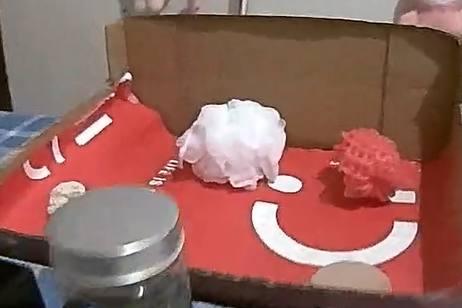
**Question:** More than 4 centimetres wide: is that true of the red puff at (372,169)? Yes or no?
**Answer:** yes

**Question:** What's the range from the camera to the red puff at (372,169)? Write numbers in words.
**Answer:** forty-two centimetres

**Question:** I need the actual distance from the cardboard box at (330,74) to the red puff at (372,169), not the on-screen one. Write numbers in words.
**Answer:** thirteen centimetres

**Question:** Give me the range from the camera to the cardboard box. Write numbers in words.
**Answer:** fifty-one centimetres

